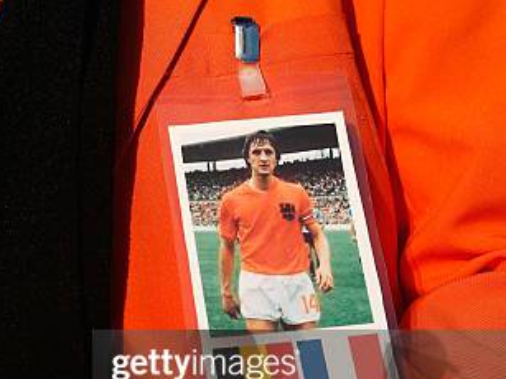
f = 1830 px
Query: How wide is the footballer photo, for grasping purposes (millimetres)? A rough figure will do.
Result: ~92 millimetres
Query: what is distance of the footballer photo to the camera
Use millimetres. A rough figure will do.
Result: ~889 millimetres
